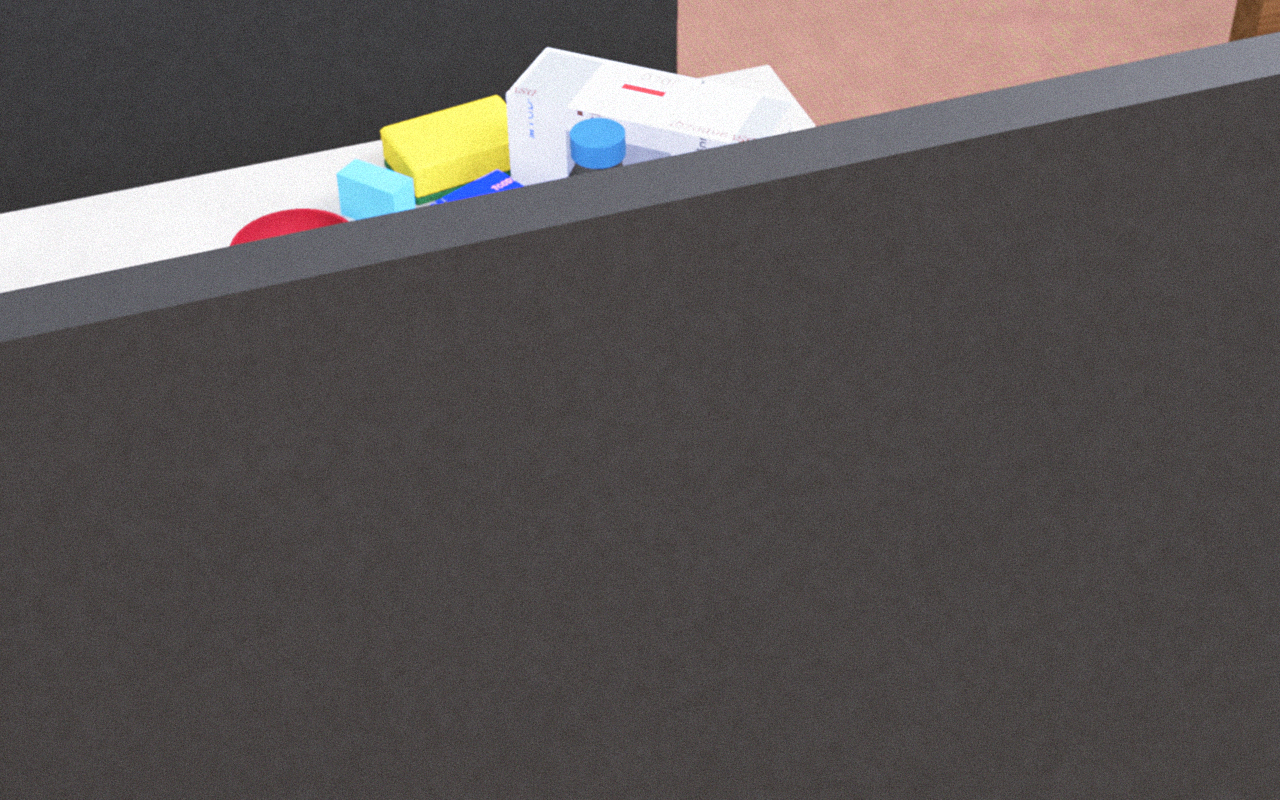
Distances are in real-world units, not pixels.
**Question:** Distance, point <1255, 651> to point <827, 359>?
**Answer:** 0.27 metres

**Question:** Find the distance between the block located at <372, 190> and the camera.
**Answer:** 1.33 metres

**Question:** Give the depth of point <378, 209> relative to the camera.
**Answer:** 1.34 metres

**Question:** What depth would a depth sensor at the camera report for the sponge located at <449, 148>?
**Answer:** 1.37 metres

